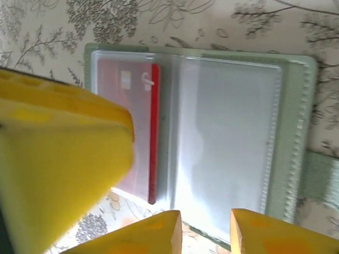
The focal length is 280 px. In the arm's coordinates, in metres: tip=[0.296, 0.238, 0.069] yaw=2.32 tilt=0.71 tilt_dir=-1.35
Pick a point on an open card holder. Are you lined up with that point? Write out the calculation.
Open card holder: at (227, 135)
Where the gripper would land if it went straight down: (267, 181)
Offset right in the image ~ -0.022 m
Offset up in the image ~ 0.020 m
Image right, in the arm's axes = (cos(yaw), sin(yaw)) = (cos(2.32), sin(2.32)) = (-0.681, 0.732)
Image up, in the arm's axes = (-sin(yaw), cos(yaw)) = (-0.732, -0.681)
Move = offset right * image right + offset up * image up = -0.022 * (-0.681, 0.732) + 0.020 * (-0.732, -0.681) = (0.000, -0.030) m
Target = tip + move = (0.296, 0.238) + (0.000, -0.030) = (0.296, 0.208) m
Length of the move = sqrt(0.000**2 + (-0.030)**2) = 0.030 m
Lined up (within 0.02 m)? 0.030 >= 0.02, so no
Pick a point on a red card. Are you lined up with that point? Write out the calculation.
Red card: at (140, 132)
Where the gripper would land if it went straight down: (267, 181)
Offset right in the image ~ -0.078 m
Offset up in the image ~ 0.018 m
Image right, in the arm's axes = (cos(yaw), sin(yaw)) = (cos(2.32), sin(2.32)) = (-0.681, 0.732)
Image up, in the arm's axes = (-sin(yaw), cos(yaw)) = (-0.732, -0.681)
Move = offset right * image right + offset up * image up = -0.078 * (-0.681, 0.732) + 0.018 * (-0.732, -0.681) = (0.040, -0.069) m
Target = tip + move = (0.296, 0.238) + (0.040, -0.069) = (0.336, 0.169) m
Length of the move = sqrt(0.040**2 + (-0.069)**2) = 0.080 m
Lined up (within 0.02 m)? 0.080 >= 0.02, so no
